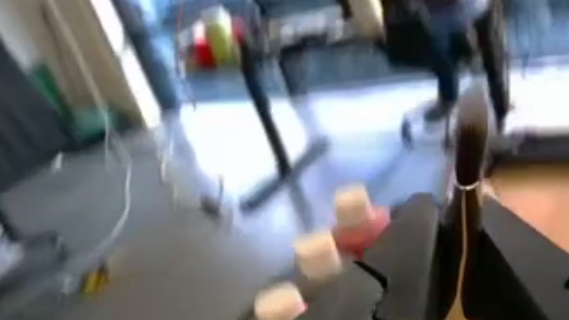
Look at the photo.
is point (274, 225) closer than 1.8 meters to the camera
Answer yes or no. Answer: no
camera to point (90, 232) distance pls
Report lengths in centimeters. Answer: about 344.9 centimeters
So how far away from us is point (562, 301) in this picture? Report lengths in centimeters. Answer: about 6.1 centimeters
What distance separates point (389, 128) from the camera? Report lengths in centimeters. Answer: about 335.4 centimeters
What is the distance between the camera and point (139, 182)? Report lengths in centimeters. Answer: about 396.5 centimeters
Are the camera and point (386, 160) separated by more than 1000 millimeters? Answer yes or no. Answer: yes
